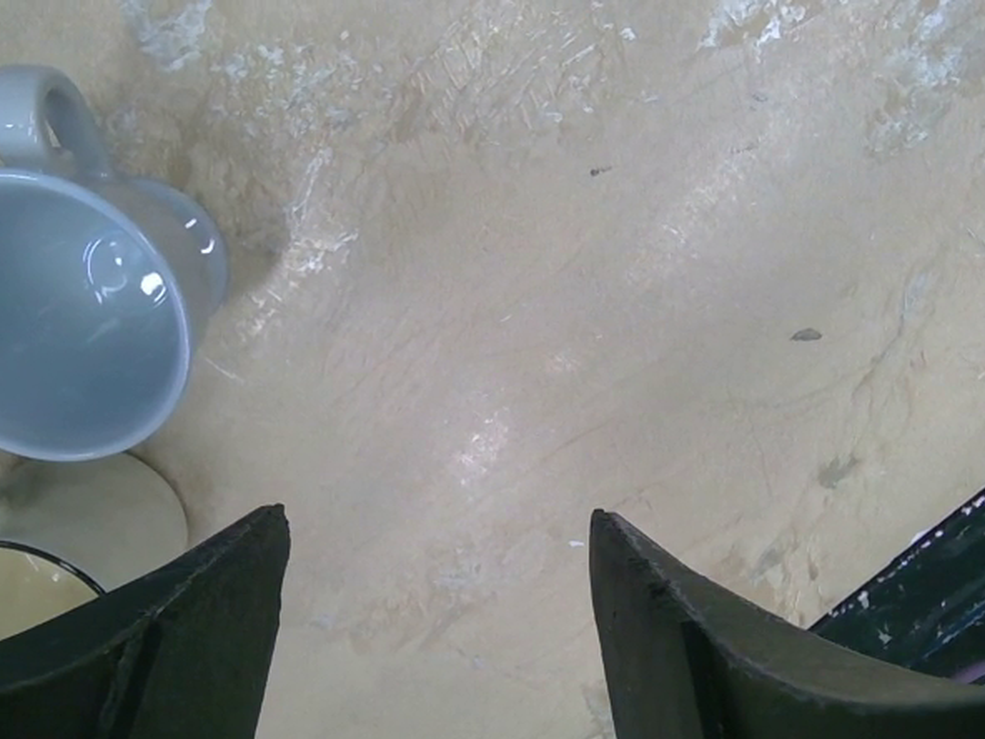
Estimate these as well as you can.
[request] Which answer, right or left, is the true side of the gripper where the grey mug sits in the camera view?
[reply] left
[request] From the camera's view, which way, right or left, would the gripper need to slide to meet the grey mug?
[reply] left
